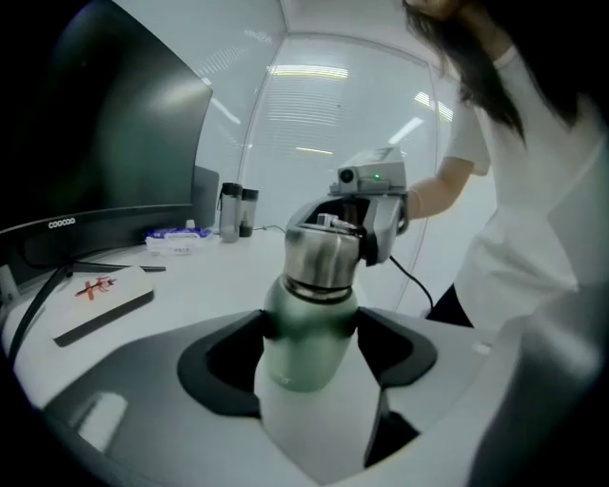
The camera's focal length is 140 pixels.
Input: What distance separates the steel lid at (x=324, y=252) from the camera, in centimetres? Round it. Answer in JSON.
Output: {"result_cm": 8}
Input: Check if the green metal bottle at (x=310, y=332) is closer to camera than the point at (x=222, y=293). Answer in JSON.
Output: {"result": true}
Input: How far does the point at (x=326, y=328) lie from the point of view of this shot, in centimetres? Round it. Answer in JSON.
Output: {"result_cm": 9}
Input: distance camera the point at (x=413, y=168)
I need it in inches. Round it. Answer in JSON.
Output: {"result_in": 27}
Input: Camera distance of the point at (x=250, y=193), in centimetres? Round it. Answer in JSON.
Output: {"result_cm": 53}
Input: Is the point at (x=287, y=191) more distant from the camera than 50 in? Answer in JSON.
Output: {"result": false}
